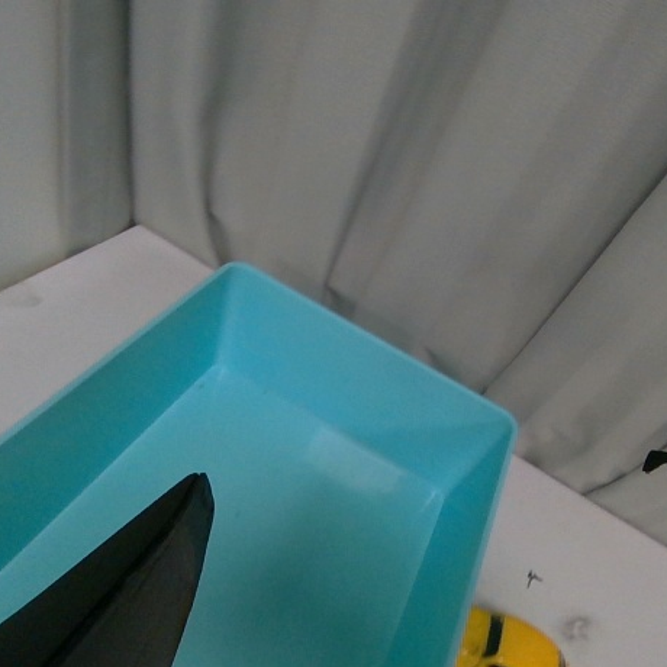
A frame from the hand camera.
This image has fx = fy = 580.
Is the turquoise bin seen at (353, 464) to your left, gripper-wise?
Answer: yes
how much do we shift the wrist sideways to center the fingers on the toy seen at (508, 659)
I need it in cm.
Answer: right 6.6 centimetres
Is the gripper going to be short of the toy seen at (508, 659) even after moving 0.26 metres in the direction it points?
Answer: no
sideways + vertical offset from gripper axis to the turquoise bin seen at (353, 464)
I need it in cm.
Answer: left 3.2 centimetres, then down 22.6 centimetres
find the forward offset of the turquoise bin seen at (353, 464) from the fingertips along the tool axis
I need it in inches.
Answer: 10.5 inches
